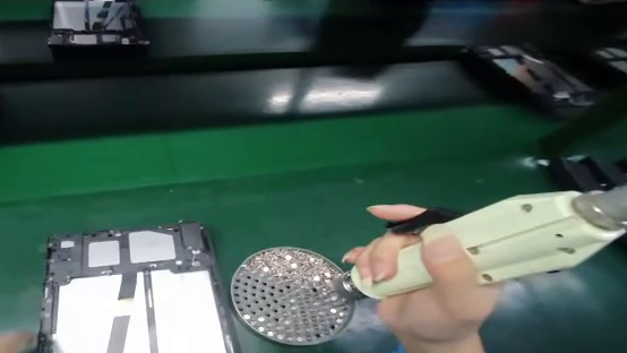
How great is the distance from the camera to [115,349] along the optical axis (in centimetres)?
23.8

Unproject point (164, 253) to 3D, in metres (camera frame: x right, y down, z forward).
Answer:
(-0.140, 0.097, 0.308)

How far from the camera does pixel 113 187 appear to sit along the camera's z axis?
0.374m

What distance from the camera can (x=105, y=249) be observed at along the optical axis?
29.2cm

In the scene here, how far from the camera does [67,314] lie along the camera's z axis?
0.799 ft

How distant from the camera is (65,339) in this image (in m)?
0.231

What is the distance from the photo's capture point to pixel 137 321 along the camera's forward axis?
10.10 inches

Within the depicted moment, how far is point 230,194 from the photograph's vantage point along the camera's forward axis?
1.346 feet

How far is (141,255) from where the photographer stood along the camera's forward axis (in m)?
0.299

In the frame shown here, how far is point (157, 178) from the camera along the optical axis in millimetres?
404
